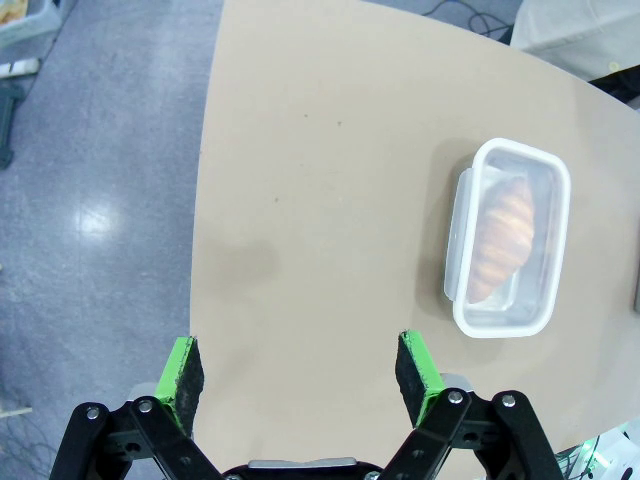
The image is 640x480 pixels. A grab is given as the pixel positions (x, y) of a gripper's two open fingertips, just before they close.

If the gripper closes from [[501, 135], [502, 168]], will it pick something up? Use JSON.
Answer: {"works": true}

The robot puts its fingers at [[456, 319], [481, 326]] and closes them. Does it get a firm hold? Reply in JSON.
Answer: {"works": false, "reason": "too_narrow"}

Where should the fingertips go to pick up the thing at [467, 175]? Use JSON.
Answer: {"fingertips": [[519, 171], [522, 141]]}

